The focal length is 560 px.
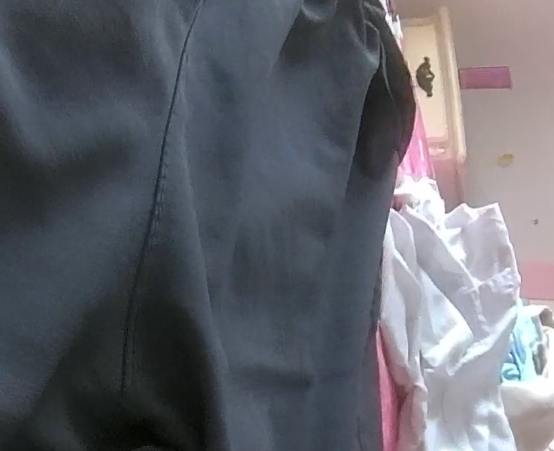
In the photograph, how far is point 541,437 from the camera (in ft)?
2.257

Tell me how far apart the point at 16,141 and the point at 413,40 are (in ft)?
5.612

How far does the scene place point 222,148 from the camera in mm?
176

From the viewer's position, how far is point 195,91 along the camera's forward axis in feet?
0.556

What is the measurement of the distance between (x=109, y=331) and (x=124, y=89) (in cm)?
5.5

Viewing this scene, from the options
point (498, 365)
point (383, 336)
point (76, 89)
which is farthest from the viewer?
point (498, 365)

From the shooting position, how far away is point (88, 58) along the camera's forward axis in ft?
0.373

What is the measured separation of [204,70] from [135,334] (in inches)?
3.48

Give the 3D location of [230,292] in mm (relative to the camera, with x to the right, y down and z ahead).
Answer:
(-14, 21, 177)

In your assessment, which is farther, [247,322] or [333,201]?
[333,201]

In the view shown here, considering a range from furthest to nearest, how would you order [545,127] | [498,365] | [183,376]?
[545,127], [498,365], [183,376]

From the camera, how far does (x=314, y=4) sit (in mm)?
261

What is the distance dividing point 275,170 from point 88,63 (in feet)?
0.359

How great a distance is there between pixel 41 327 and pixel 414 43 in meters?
1.704

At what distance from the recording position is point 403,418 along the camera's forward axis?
543mm

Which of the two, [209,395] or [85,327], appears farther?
[209,395]

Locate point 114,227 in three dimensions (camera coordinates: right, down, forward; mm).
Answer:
(-35, 0, 118)

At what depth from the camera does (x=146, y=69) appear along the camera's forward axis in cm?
12.9

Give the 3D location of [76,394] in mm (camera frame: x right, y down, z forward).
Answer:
(-43, 35, 113)

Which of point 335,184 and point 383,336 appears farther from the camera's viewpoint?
point 383,336

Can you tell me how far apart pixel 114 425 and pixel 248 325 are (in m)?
0.070

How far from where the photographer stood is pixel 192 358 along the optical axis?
0.135 metres

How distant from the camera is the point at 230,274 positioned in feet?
0.581
